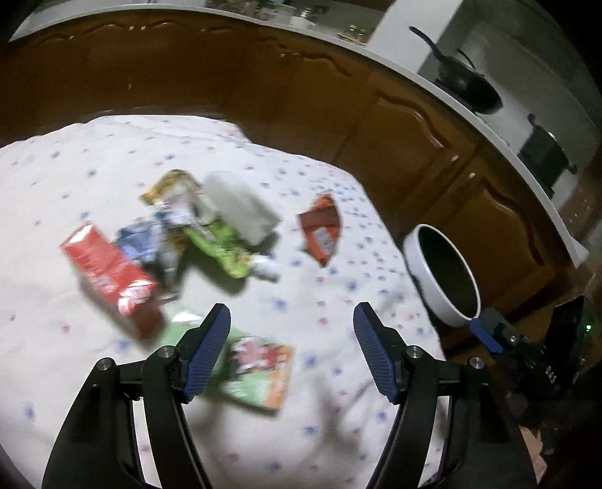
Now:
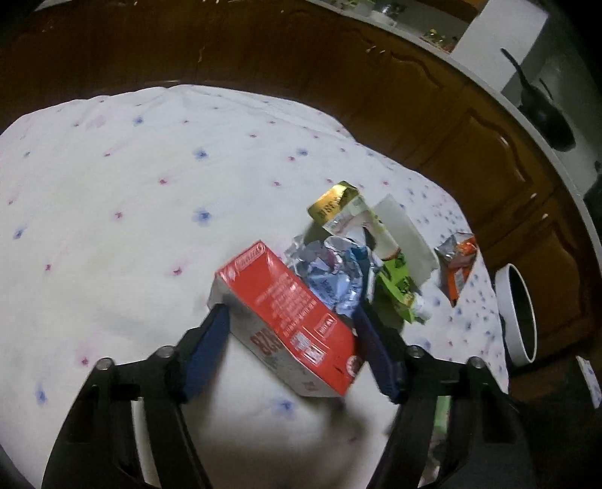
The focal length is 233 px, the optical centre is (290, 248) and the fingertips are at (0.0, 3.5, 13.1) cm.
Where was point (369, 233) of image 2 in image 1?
[196, 206]
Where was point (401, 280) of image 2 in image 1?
[224, 239]
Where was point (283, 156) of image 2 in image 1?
[151, 163]
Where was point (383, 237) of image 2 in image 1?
[204, 205]
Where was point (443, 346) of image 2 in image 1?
[310, 306]
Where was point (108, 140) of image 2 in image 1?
[34, 173]
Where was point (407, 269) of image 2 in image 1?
[233, 230]
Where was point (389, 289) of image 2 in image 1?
[202, 244]
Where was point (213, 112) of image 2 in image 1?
[108, 138]
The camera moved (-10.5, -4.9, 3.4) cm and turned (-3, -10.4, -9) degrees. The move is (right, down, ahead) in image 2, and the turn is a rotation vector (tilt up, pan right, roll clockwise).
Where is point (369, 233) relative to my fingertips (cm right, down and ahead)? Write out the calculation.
In image 1: (196, 206)
Lens distortion: too large to triangulate
Depth ≈ 17.1 cm
Right of the camera ≈ 6.1 cm
Down from the camera ≈ -1.1 cm
From the fingertips = (right, down, depth) − fingertips = (6.1, -1.1, 17.1) − (0.0, 3.5, 13.1) = (6.1, -4.6, 4.0) cm
Between the fingers? no
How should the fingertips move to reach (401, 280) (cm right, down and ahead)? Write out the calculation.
In image 1: (224, 239)
Lens distortion: too large to triangulate
Depth ≈ 16.7 cm
Right of the camera ≈ 8.8 cm
Down from the camera ≈ 2.5 cm
From the fingertips = (right, down, depth) − fingertips = (8.8, 2.5, 16.7) − (0.0, 3.5, 13.1) = (8.8, -1.0, 3.6) cm
Between the fingers? no
